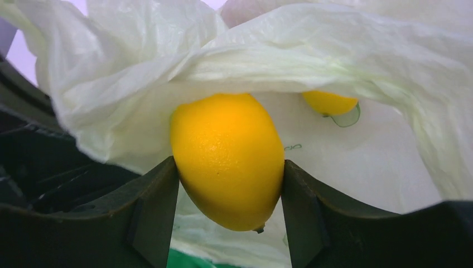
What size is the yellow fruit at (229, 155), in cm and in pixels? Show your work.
Real span ≈ 7.4 cm
Edge pixels: (212, 96), (251, 229)
Apparent span = √((251 - 212)² + (229 - 96)²) = 139 px
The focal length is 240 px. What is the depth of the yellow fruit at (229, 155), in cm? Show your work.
Distance = focal length × real span / apparent span = 240 × 7.4 / 139 = 12.8 cm
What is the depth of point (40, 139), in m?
0.125
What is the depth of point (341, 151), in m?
0.254
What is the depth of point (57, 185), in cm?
13.8
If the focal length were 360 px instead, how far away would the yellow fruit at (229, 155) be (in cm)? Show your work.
Distance = focal length × real span / apparent span = 360 × 7.4 / 139 = 19.2 cm
